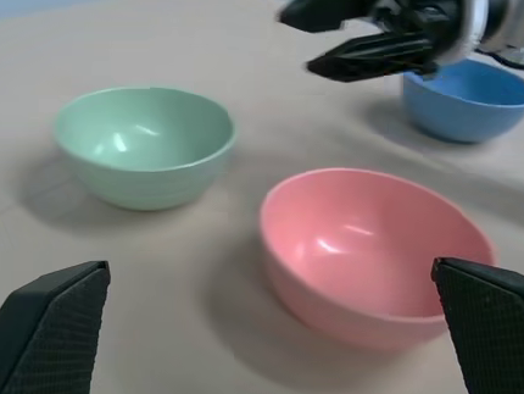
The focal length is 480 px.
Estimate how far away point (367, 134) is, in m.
0.47
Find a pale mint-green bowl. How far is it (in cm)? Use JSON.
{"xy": [148, 149], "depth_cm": 39.4}
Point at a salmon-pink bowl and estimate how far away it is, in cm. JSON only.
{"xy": [354, 238], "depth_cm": 32.8}
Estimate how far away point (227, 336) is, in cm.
27.0
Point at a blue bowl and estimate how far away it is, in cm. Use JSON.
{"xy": [469, 116], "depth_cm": 43.9}
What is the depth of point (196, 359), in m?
0.26
